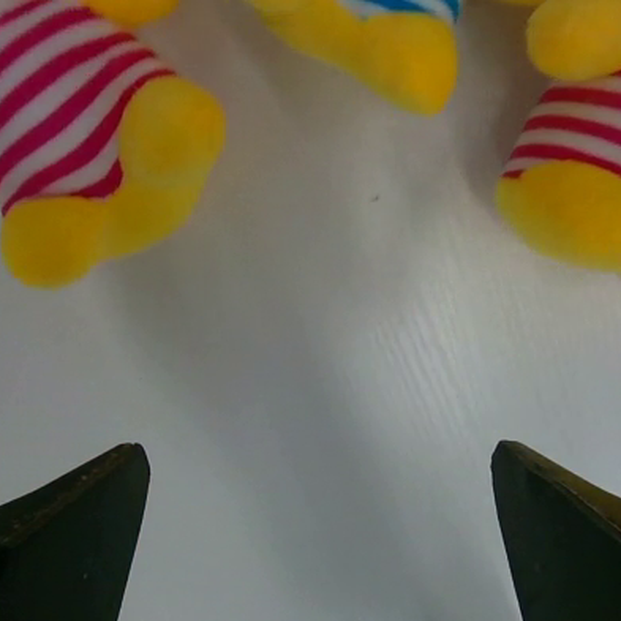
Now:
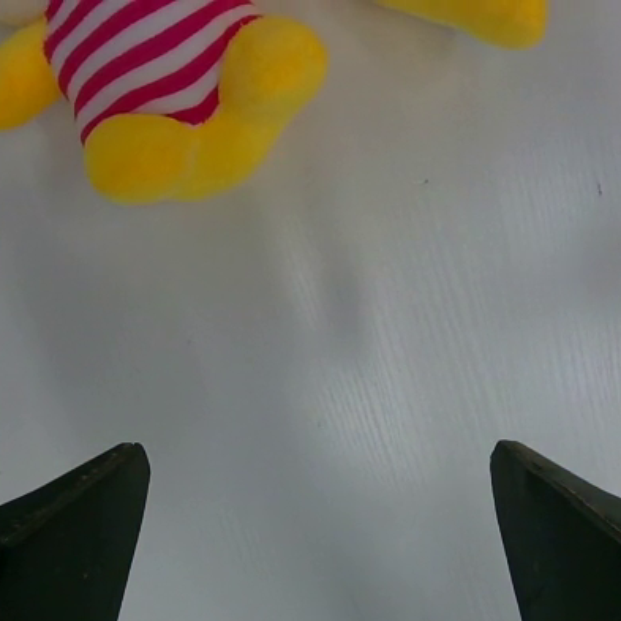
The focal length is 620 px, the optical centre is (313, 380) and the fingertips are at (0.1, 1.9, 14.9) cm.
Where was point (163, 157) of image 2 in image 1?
[72, 239]
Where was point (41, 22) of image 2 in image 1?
out of view
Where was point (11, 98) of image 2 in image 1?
out of view
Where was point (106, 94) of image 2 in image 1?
[13, 177]
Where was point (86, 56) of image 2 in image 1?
out of view
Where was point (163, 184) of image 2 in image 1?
[77, 265]
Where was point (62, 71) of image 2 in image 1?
out of view
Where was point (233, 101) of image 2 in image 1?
[135, 172]
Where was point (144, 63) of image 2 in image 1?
[42, 145]
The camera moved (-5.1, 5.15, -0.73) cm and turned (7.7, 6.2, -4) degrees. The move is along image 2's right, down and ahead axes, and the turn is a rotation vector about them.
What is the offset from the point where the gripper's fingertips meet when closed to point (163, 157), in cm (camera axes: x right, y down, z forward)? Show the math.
Same point in image 1: (72, 239)
Lens distortion: small
Without the rotation = (72, 239) rotated by (-7.7, -6.2, 4) degrees = (6, 301)
Disparity in x = 6 - 163 = -157 px
Pixels from centre = 6 - 313 = -307 px
Depth = (focal length · move right - pixels from centre · move ahead) / disparity = (620 · (-5.1) - (-307) · (-0.73)) / (-157) = (-3162 - 224.11) / (-157) = -3386.11 / (-157) = 21.6 cm
Right of the camera = (x - centre x) · depth / focal length = (163 - 313) · 21.6 / 620 = -5.2 cm
Down from the camera = (y - centre y) · depth / focal length = (157 - 380) · 21.6 / 620 = -7.8 cm
Offset = (right, down, depth) - fingertips = (-5.2, -7.8, 21.6) - (0.1, 1.9, 14.9) = (-5.3, -9.7, 6.7) cm
Between the fingers? no
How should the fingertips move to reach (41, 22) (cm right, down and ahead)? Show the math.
Same point in image 1: out of view, so can't triangulate
Estimated depth ≈ 22.5 cm
Right of the camera ≈ -10.0 cm
Down from the camera ≈ -13.2 cm
Offset = (right, down, depth) - fingertips = (-10.0, -13.2, 22.5) - (0.1, 1.9, 14.9) = (-10.1, -15.1, 7.6) cm
Between the fingers? no
